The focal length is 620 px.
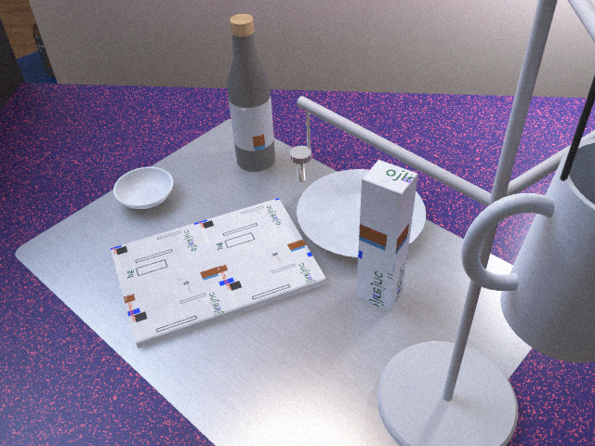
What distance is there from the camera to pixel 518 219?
2.799ft

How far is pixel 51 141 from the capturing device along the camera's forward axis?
102.1 centimetres

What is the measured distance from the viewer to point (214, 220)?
85.6 cm

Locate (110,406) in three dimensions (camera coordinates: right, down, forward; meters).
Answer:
(-0.202, 0.198, 0.672)

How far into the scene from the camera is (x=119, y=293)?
78.4 cm

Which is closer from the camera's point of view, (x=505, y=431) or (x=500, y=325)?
(x=505, y=431)

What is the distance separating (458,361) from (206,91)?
2.323ft

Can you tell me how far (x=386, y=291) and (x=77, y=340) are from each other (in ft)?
1.205

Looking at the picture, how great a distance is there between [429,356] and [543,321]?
35.8cm

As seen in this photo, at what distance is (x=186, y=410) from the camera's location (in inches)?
26.17

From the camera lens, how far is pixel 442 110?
1045 mm

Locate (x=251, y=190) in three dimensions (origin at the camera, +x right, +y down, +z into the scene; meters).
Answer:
(-0.068, -0.047, 0.915)

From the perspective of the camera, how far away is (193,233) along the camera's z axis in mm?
840

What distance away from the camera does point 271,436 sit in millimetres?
640

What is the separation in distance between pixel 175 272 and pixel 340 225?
0.755 ft

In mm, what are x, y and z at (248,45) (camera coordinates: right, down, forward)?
(-64, -233, 818)

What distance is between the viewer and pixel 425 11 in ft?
3.727

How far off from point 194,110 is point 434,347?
60.1 centimetres

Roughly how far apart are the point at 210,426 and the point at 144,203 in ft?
1.129
